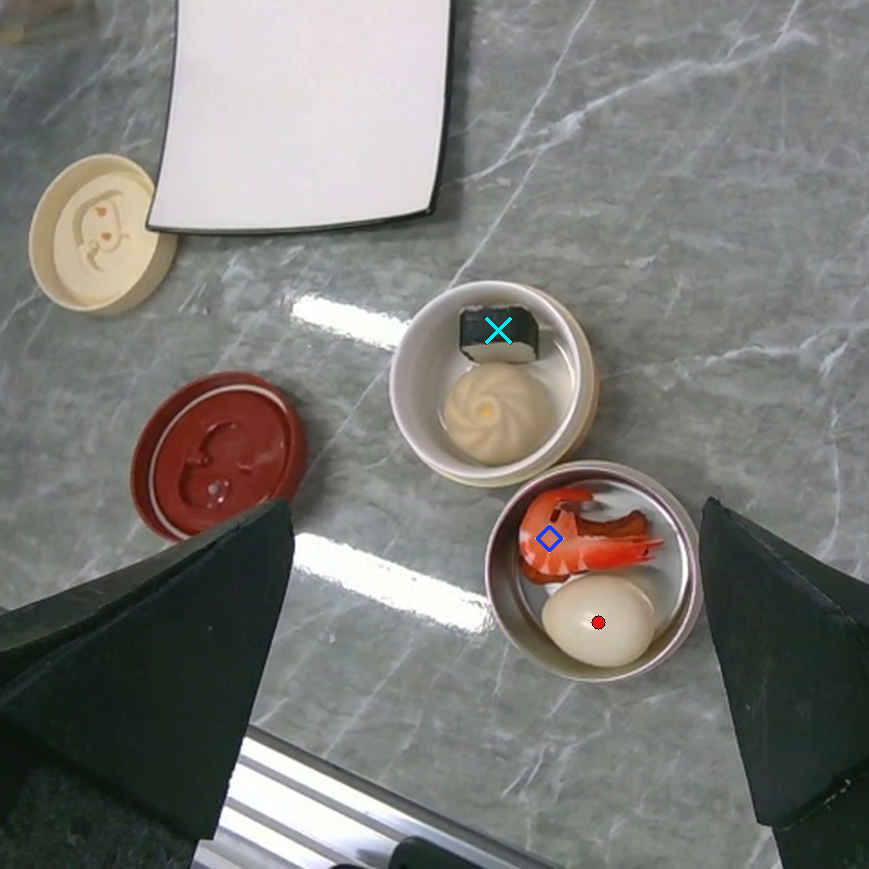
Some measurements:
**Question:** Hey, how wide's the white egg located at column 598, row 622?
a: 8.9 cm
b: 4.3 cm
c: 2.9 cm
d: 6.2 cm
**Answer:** d

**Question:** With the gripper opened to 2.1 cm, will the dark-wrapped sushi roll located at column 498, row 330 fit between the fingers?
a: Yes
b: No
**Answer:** b

